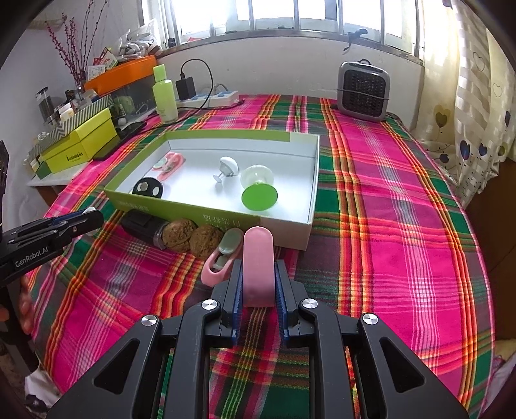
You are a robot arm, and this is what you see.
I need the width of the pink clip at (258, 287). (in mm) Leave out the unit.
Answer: 18
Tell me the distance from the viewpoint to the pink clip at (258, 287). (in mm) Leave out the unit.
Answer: 103
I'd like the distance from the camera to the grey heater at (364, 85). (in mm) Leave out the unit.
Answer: 304
